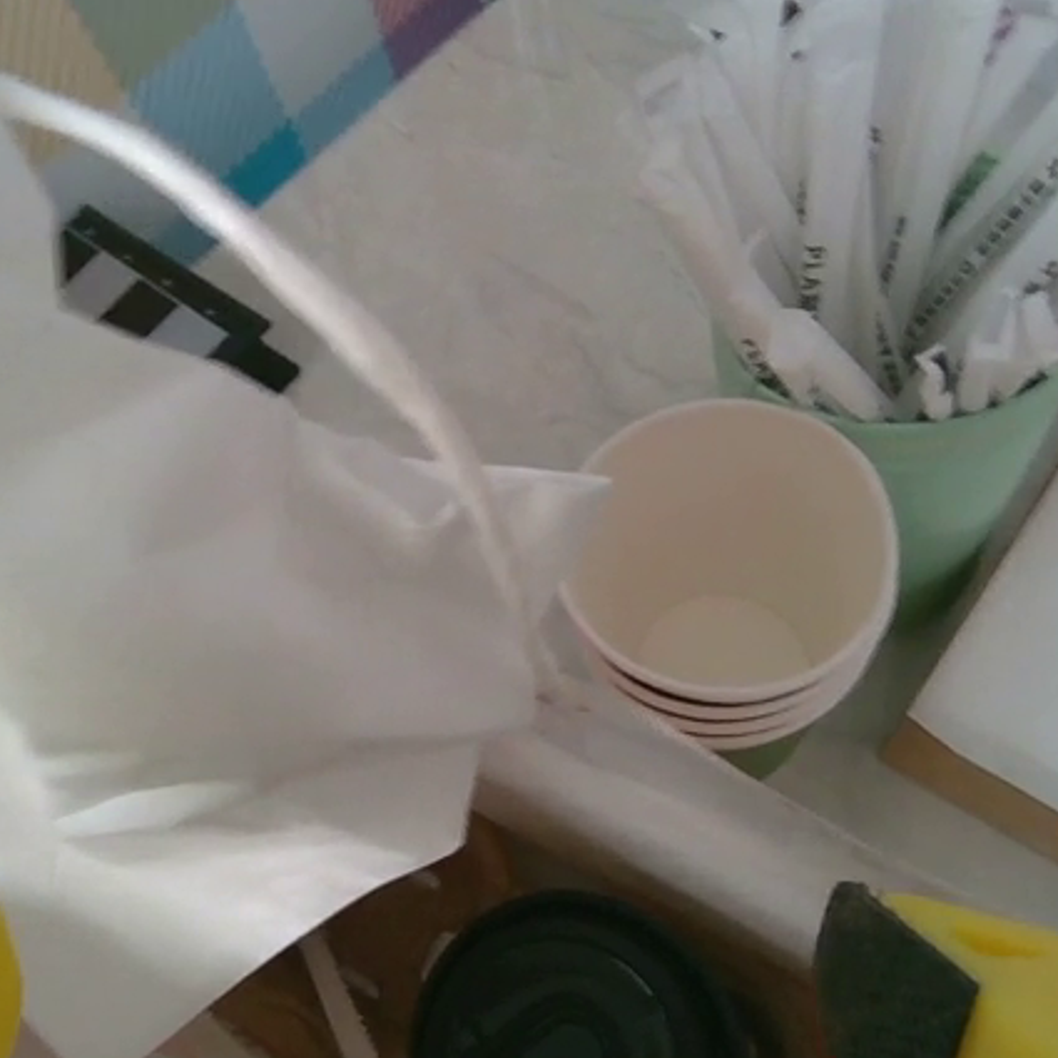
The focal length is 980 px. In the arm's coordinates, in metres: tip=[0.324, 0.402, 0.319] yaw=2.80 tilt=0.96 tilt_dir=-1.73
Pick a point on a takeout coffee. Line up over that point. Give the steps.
Takeout coffee: at (578, 1054)
Going straight down, the gripper lands at: (597, 1039)
Offset right in the image ≈ -0.005 m
Offset up in the image ≈ -0.003 m
Image right, in the arm's axes = (cos(yaw), sin(yaw)) = (cos(2.80), sin(2.80)) = (-0.942, 0.335)
Image up, in the arm's axes = (-sin(yaw), cos(yaw)) = (-0.335, -0.942)
Move = offset right × image right + offset up × image up = -0.005 × (-0.942, 0.335) + (-0.003) × (-0.335, -0.942) = (0.006, 0.001) m
New position = tip + move = (0.324, 0.402) + (0.006, 0.001) = (0.330, 0.403) m
Length of the move = √(0.006² + 0.001²) = 0.006 m
Lined up before moving (within 0.02 m)? 0.006 < 0.02, so yes
